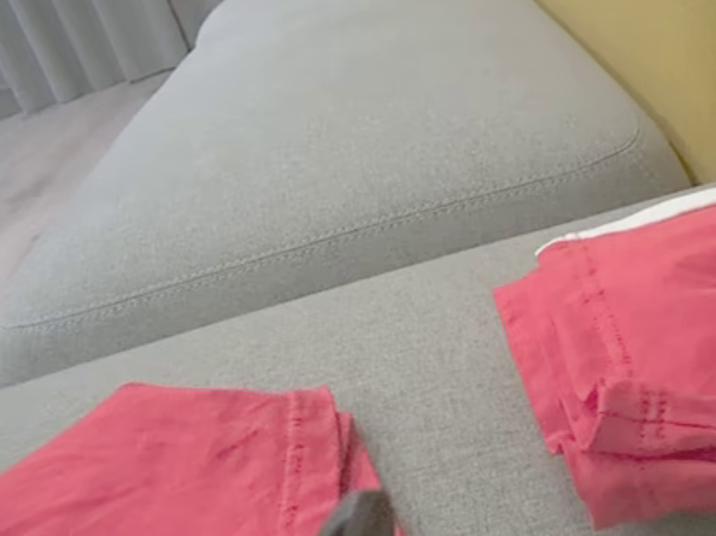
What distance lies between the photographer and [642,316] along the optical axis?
238mm

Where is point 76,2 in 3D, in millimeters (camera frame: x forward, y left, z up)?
(3826, 1041, 985)

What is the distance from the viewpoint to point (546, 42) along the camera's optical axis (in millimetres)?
908

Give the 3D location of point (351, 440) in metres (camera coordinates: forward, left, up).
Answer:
(0.290, 0.003, -0.058)

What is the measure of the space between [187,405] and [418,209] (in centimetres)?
37.5

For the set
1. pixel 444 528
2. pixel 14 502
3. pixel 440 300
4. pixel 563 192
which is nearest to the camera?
pixel 444 528

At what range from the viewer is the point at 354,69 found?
3.024 ft

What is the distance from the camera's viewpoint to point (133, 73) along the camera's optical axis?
3909mm

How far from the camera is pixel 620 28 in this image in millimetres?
812

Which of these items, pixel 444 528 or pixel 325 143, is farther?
pixel 325 143

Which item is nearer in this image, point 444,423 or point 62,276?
point 444,423

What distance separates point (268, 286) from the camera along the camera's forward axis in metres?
0.655

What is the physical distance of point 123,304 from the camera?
67.5 centimetres

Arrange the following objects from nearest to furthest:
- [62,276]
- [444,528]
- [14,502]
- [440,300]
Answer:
[444,528] → [14,502] → [440,300] → [62,276]

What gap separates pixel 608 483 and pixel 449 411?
109 millimetres

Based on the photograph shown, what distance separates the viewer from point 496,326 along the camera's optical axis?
350mm

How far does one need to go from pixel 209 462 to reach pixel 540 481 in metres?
0.104

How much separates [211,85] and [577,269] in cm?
88.7

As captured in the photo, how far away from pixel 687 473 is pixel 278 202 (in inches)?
20.75

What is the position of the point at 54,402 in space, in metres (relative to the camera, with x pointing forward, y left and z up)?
(0.433, 0.140, -0.065)

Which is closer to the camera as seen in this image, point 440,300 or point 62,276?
point 440,300

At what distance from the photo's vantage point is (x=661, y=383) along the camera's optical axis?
8.46 inches

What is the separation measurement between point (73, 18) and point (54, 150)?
38.71 inches
